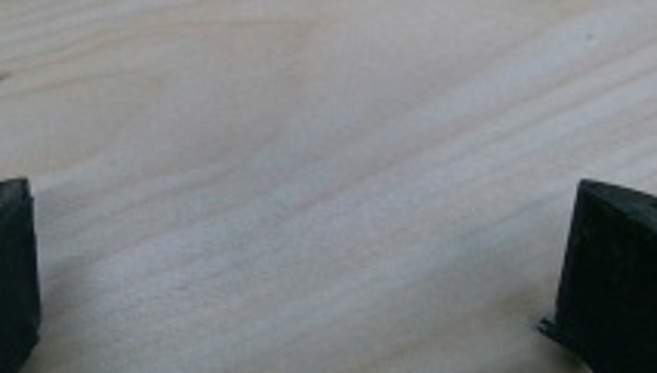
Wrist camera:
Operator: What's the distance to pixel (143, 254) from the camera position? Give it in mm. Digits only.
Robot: 105
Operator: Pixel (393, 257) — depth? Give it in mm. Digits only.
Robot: 110
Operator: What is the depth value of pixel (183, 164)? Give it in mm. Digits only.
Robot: 114
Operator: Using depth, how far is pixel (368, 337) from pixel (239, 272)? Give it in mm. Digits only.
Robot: 22
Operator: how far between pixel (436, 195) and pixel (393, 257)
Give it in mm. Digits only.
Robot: 14
